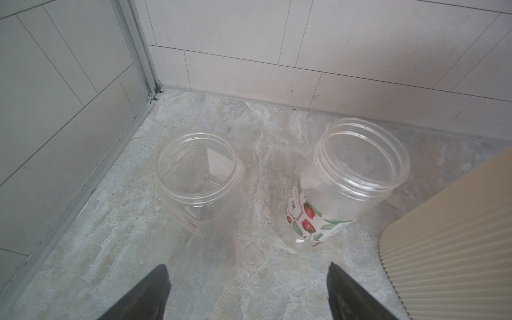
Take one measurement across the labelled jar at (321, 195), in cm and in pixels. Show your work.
Real span ~ 17.3 cm
Edge pixels: (280, 234), (388, 132)
Apparent span = sqrt((388 - 280)**2 + (234 - 132)**2) = 149 px
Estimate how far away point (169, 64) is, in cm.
41.7
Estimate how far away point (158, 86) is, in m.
0.43
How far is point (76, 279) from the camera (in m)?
0.21
